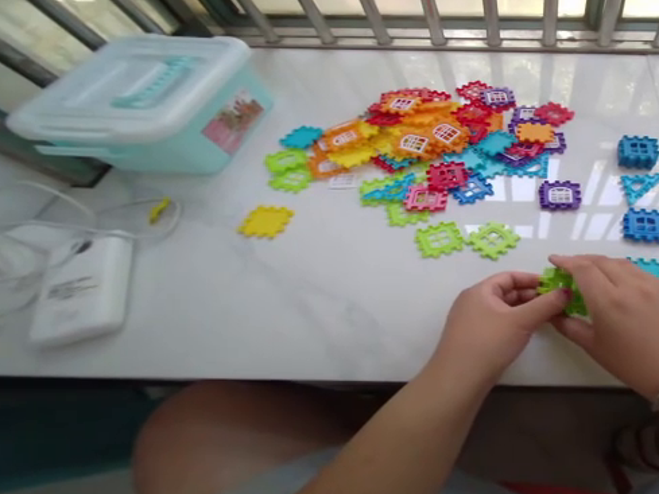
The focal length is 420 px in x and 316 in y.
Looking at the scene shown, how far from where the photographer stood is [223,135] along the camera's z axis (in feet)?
2.153

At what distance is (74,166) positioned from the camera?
73.2cm

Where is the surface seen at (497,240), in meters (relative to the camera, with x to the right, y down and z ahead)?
(0.179, -0.002, 0.468)

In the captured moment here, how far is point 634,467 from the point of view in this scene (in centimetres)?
71.6

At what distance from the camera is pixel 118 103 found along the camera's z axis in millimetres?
625

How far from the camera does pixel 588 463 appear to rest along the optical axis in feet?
2.485

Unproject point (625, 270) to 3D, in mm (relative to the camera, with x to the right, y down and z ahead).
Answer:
(229, 37, 298)

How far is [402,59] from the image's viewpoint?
2.382ft

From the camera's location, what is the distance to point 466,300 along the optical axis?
1.262 ft

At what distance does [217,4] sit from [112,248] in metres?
0.608

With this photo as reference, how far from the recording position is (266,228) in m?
0.602

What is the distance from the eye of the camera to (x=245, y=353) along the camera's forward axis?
0.528 metres

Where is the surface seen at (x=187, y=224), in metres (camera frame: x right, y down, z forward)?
(-0.157, -0.042, 0.653)
